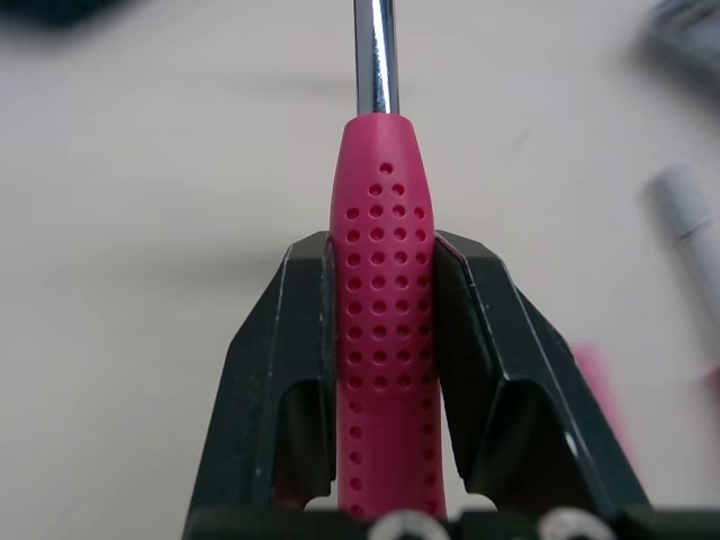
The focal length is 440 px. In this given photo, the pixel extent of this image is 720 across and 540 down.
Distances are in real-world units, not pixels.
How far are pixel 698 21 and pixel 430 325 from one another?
11.37 inches

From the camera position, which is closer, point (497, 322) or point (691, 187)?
point (497, 322)

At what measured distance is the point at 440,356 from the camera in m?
0.079

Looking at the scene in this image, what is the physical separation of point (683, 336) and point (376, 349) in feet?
0.457

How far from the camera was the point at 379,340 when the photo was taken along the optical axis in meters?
0.081

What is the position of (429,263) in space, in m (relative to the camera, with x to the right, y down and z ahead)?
(0.013, -0.001, 0.083)

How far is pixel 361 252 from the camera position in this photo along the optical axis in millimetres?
82

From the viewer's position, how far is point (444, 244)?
8.1 cm

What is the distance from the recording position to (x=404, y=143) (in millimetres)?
88

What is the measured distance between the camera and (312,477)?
0.065 metres

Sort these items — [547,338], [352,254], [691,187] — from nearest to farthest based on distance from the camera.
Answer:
[547,338]
[352,254]
[691,187]

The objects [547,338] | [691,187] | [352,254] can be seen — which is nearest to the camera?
[547,338]

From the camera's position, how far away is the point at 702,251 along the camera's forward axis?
7.05 inches

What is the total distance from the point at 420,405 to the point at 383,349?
0.041 feet

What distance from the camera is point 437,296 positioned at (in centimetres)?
8.1

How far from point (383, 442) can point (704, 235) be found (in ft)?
0.591

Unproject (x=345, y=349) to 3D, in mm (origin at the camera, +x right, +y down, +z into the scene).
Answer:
(-3, 15, 81)

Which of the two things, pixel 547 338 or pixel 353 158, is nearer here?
pixel 547 338

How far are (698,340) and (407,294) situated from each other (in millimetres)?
138

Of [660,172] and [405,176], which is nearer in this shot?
[405,176]

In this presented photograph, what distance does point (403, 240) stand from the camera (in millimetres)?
82

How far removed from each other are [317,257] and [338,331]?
16 mm

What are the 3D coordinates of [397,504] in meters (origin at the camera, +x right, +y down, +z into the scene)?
(0.007, 0.044, 0.081)
